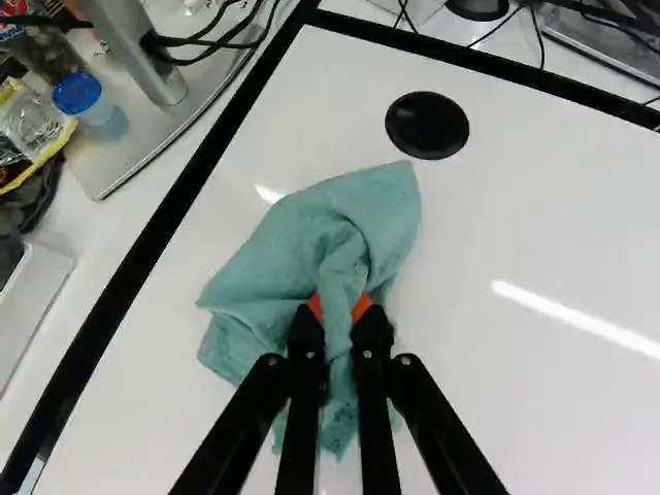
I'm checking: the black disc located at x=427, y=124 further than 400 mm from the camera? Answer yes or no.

no

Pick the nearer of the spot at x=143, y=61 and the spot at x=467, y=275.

the spot at x=467, y=275

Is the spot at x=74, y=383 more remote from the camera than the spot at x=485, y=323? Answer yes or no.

yes

